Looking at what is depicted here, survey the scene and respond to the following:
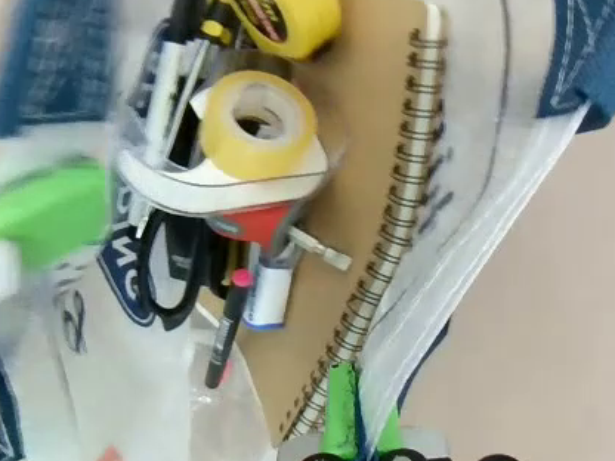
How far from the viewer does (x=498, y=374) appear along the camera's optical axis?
358mm

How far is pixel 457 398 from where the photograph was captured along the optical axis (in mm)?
363

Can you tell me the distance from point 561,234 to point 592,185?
0.128ft

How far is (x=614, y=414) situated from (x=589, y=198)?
6.98 inches

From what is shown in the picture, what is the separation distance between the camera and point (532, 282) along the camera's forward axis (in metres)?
0.341

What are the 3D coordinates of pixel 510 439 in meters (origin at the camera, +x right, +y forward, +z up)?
(0.158, 0.370, -0.155)

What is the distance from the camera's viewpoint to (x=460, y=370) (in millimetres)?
358

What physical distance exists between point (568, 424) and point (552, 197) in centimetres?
17.9

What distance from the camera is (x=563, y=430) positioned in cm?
36.7

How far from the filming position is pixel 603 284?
0.338m

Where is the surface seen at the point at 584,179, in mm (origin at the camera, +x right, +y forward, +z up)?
(182, 322, 36)

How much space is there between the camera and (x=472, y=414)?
1.199 feet

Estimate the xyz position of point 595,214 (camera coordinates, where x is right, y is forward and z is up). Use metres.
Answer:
(0.193, 0.328, 0.014)

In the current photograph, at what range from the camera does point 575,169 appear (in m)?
0.321

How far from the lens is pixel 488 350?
353mm
